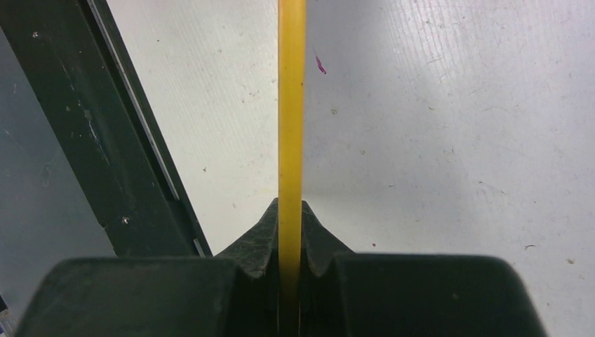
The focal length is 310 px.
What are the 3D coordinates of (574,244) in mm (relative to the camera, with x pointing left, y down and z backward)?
(-214, 59, -231)

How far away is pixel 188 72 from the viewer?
0.304 m

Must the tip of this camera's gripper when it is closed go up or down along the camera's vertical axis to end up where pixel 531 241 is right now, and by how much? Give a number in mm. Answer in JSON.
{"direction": "down", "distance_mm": 40}

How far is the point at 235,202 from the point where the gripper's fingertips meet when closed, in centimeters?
19.2

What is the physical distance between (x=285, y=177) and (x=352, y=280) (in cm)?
3.9

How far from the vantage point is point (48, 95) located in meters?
0.379

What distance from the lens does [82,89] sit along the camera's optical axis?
358 millimetres

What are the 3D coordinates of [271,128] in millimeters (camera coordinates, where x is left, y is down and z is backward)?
(23, -38, -290)

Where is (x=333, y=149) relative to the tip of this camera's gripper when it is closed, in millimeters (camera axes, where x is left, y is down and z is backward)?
(-38, -35, -126)

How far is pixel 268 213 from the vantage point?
120mm

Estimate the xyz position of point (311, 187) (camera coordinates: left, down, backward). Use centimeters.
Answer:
(-1.6, 1.9, -29.4)

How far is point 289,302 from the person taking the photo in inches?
3.29

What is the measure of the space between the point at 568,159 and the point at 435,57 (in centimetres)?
12.0

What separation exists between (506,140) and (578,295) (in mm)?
141

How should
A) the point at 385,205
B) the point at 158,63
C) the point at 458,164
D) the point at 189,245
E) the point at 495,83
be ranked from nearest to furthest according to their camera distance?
the point at 495,83 < the point at 458,164 < the point at 385,205 < the point at 158,63 < the point at 189,245

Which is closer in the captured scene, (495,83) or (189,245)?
(495,83)

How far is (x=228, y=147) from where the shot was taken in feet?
1.027

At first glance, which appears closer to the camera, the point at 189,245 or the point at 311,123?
the point at 311,123

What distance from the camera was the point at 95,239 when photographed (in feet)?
1.427

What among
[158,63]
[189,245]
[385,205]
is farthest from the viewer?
[189,245]

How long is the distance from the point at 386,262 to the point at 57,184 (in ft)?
1.725

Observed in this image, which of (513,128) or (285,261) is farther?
(513,128)

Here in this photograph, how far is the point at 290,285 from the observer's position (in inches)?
3.23

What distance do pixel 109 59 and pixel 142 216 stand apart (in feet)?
0.622

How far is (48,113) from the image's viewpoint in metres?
0.388

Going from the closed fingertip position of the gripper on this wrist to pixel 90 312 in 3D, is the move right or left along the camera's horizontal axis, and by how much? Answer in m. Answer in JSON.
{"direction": "left", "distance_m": 0.018}

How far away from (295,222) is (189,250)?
342 millimetres
